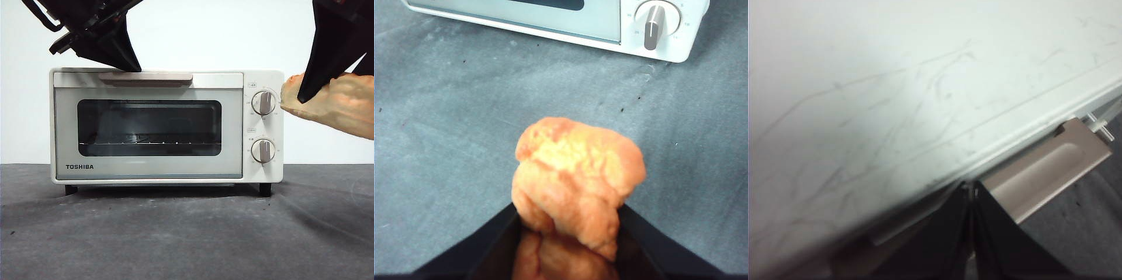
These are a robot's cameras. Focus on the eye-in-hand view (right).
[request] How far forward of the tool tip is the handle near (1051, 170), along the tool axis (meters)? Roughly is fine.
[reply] 0.01
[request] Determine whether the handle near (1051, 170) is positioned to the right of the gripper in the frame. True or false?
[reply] true
